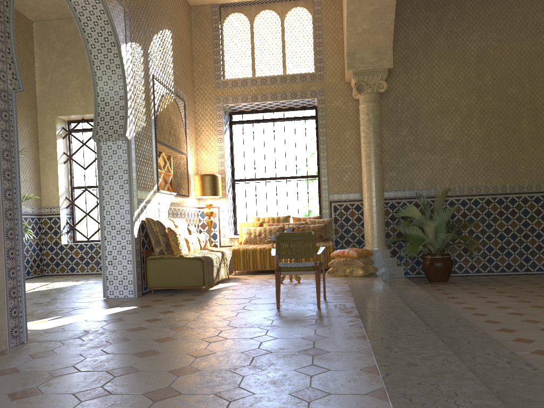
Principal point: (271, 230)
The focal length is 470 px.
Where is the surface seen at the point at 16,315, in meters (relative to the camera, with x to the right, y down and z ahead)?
(-3.10, 1.04, 5.70)

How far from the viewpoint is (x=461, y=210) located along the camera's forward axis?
1335 centimetres

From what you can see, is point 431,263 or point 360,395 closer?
point 360,395

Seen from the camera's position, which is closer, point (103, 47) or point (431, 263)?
point (103, 47)

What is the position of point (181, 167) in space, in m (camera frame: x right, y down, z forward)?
(-2.49, -1.73, 12.91)

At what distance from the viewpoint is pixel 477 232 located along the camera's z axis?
43.7ft

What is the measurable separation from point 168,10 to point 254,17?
312cm

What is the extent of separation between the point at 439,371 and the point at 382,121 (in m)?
10.5

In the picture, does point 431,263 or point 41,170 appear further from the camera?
point 41,170

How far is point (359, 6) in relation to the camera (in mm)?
11690

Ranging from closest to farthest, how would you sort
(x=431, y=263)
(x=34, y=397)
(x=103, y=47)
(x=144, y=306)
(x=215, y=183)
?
(x=34, y=397) < (x=144, y=306) < (x=103, y=47) < (x=431, y=263) < (x=215, y=183)

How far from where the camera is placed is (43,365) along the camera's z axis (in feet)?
15.7

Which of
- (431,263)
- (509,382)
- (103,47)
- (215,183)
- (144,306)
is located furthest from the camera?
(215,183)

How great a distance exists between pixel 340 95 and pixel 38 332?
10.4 metres

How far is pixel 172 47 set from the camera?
12.3m

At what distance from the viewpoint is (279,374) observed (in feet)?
13.8

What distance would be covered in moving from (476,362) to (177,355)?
10.3 feet

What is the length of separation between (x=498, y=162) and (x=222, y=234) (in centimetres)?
813

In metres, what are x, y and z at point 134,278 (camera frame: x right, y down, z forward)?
(-2.71, 0.94, 9.24)

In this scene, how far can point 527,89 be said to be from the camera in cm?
1310

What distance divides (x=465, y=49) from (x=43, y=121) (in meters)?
12.8

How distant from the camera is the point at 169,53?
11925 millimetres

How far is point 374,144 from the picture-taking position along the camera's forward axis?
12.7 m
